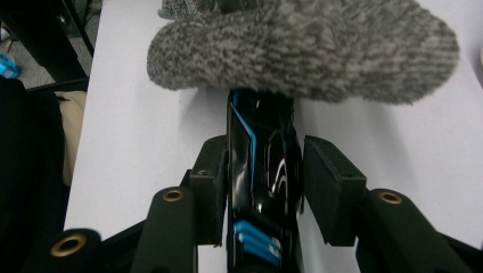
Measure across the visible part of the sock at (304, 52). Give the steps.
Actual size ≈ 12.4 cm
Opposite edges: (148, 52), (458, 52)
Size in pixels = 458 - 148 = 310 px
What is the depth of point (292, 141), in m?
0.09
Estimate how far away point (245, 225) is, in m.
0.07
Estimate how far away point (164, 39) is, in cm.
11.2
